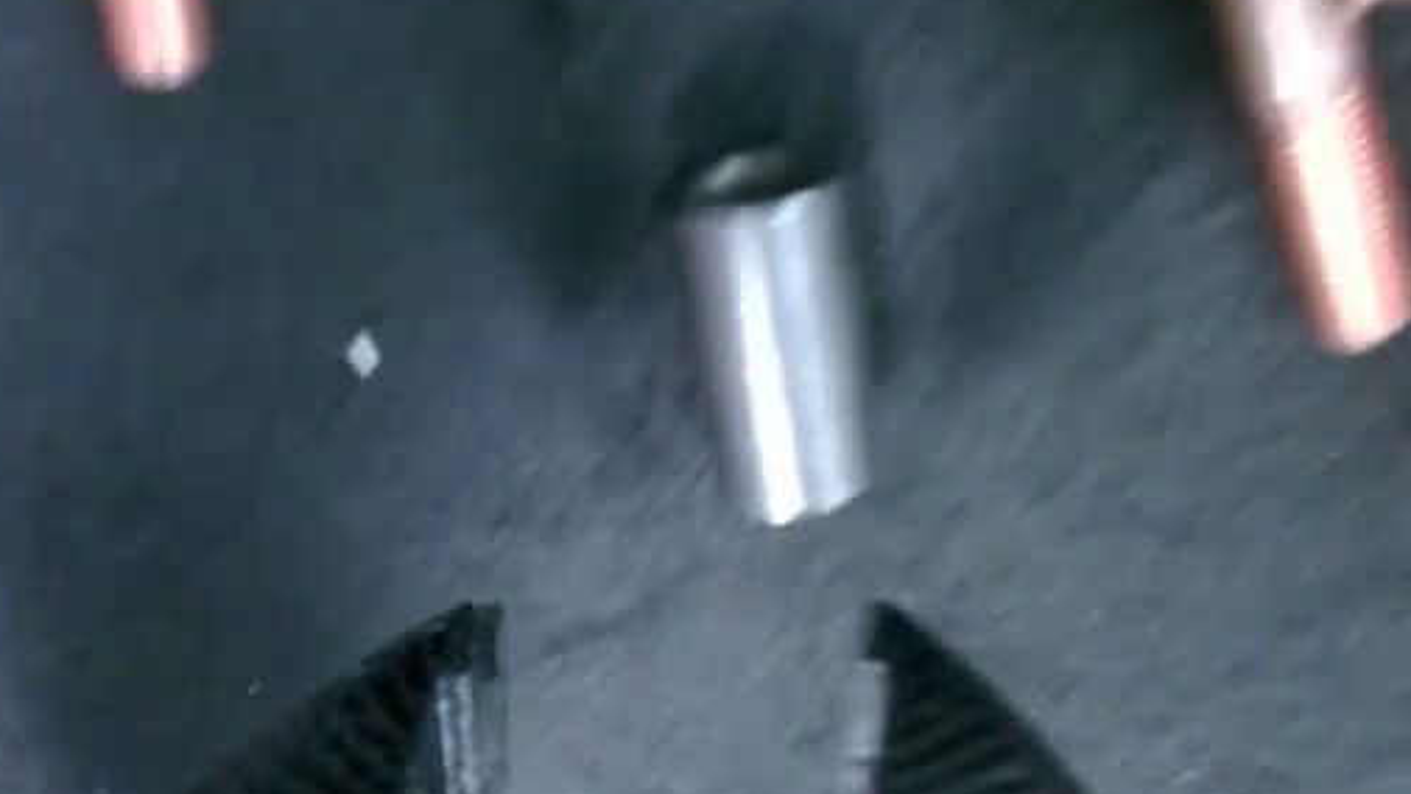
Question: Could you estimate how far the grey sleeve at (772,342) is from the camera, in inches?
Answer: 4.9 in

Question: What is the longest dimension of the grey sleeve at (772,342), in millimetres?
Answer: 38 mm

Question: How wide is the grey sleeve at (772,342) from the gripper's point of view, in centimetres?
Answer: 1.7 cm

